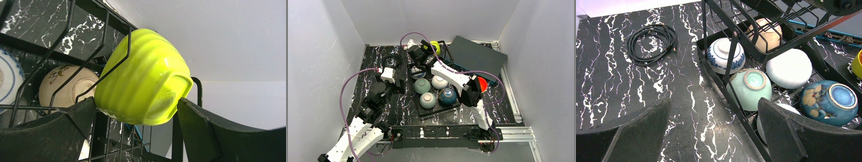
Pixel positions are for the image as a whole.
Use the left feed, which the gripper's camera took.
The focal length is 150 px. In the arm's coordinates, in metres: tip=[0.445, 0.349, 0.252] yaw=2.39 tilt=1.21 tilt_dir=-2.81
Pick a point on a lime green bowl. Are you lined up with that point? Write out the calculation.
Lime green bowl: pixel (145, 77)
Spot straight below the gripper: (135, 99)
Error right in the image ≈ -0.023 m (measured parallel to the ground, though from here the point appears right of the landing spot)
Error up in the image ≈ 0.018 m
Image right, in the arm's axes = (cos(yaw), sin(yaw)) = (cos(2.39), sin(2.39)) = (-0.731, 0.683)
Image up, in the arm's axes = (-sin(yaw), cos(yaw)) = (-0.683, -0.731)
Move = error right · image right + error up · image up = -0.023 · (-0.731, 0.683) + 0.018 · (-0.683, -0.731) = (0.005, -0.029) m
Goal = tip + move = (0.445, 0.349) + (0.005, -0.029) = (0.450, 0.320) m
Distance to move = √(0.005² + (-0.029)²) = 0.029 m
Lined up (within 0.02 m)? 0.029 ≥ 0.02, so no
